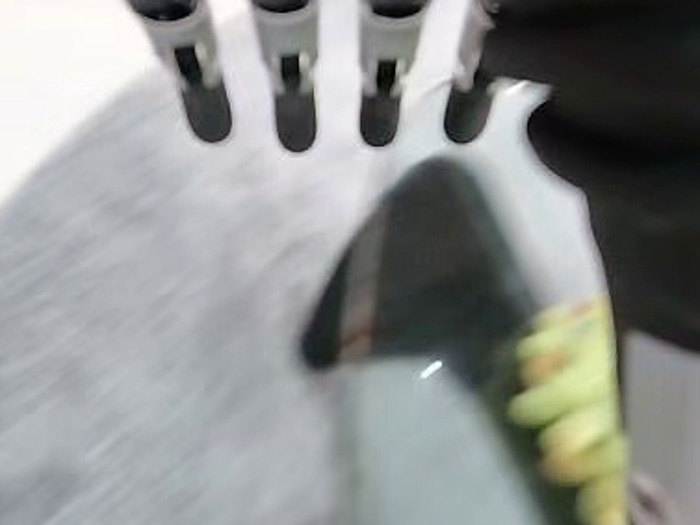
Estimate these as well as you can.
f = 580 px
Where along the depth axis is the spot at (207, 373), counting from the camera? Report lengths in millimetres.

Somewhere near 741 millimetres.

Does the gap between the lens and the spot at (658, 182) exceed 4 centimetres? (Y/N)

Y

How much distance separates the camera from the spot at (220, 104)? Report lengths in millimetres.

I'd estimate 165 millimetres.

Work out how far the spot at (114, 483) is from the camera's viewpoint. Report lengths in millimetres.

Close to 620 millimetres.

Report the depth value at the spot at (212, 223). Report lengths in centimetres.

It's roughly 86 centimetres from the lens.

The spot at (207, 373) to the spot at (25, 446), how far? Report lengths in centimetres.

My estimate is 22 centimetres.

